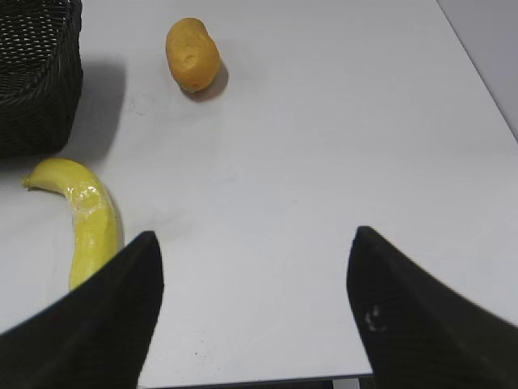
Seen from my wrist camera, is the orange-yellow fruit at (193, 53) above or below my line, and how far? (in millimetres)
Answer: Move 18 mm up.
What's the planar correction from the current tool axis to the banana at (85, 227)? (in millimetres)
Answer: Go 143 mm left and 105 mm down.
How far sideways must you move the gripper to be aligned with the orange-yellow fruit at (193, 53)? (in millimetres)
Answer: About 64 mm left.
